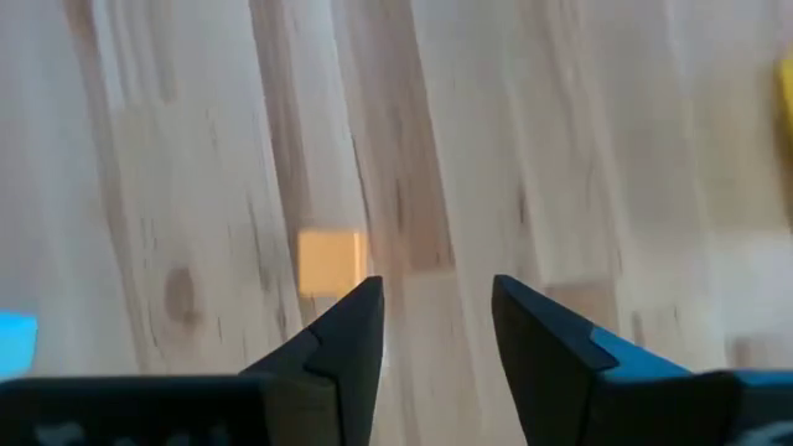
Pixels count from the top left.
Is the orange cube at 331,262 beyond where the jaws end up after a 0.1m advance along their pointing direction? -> no
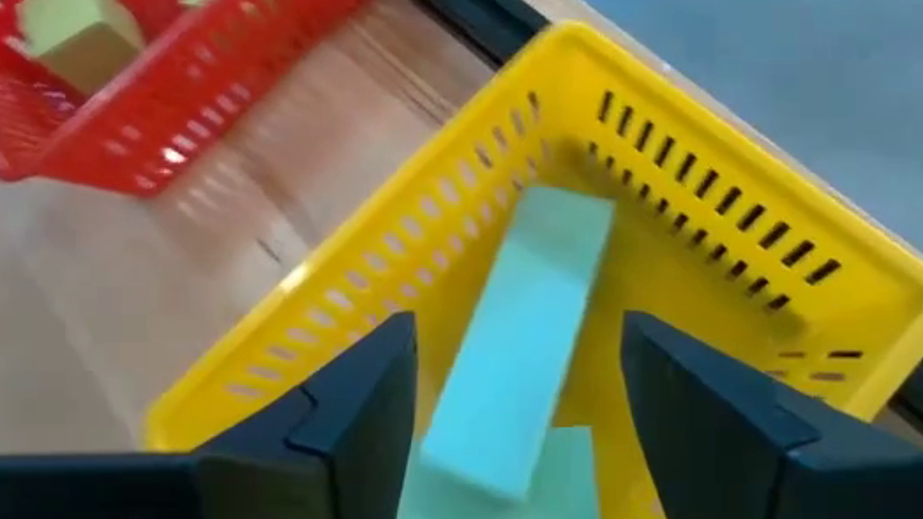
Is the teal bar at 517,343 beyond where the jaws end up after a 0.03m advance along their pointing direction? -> yes
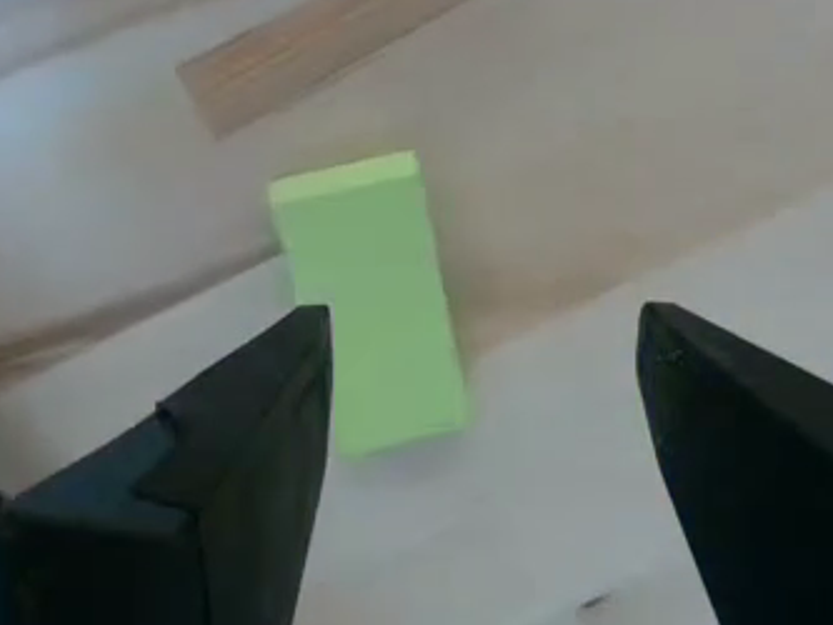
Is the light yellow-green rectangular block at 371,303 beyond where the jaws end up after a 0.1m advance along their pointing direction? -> no
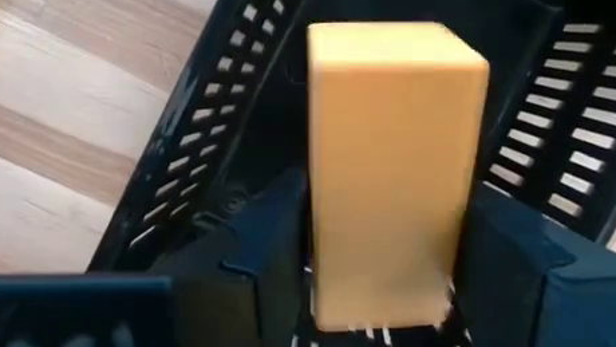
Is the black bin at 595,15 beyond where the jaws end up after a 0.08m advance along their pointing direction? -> no
